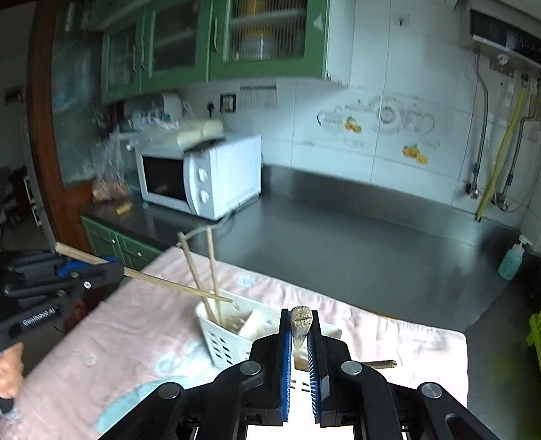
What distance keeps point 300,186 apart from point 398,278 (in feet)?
1.88

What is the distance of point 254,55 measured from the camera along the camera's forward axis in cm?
73.8

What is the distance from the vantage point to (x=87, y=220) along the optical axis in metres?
1.05

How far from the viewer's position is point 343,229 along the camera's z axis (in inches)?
34.02

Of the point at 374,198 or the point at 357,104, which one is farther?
the point at 374,198

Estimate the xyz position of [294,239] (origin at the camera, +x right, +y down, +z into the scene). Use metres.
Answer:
(0.072, 0.058, 0.800)

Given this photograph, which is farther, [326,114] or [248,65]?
[326,114]

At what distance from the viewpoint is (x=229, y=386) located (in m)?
0.07

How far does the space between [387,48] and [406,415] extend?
1.00 m

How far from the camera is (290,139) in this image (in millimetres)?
1029

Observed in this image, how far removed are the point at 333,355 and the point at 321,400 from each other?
2.4cm

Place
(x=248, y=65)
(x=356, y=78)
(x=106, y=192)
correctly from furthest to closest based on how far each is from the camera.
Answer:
(x=106, y=192)
(x=356, y=78)
(x=248, y=65)

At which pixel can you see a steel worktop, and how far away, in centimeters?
(360, 252), 74.0 centimeters

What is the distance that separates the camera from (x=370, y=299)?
0.56m

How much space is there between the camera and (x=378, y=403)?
5.4 centimetres

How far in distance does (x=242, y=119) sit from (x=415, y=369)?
1086 millimetres

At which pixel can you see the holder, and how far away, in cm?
[224,346], 33.4 cm

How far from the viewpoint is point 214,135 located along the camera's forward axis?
103.7 centimetres

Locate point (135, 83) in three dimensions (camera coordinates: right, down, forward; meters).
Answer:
(-0.566, -0.575, 0.873)
